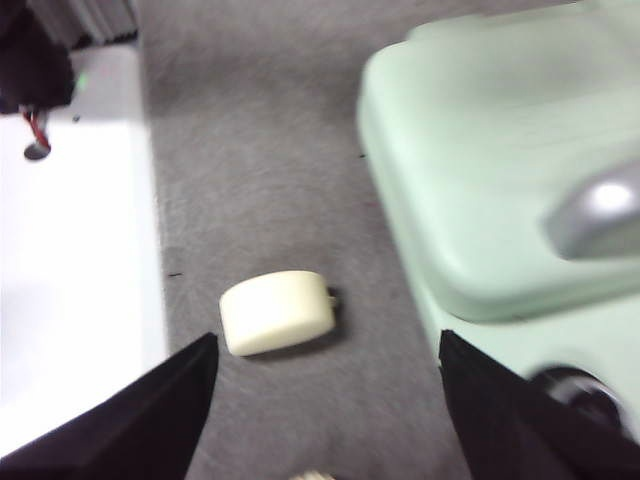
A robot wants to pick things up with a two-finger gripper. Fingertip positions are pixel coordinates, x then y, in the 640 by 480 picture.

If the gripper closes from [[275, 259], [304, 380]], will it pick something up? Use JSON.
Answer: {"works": true}

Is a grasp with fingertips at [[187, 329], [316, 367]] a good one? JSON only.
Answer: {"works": false, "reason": "slips"}

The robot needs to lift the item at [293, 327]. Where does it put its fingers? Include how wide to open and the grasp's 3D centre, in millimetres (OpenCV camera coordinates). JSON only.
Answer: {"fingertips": [[208, 308], [348, 327]], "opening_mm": 86, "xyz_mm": [-30, 48, 272]}

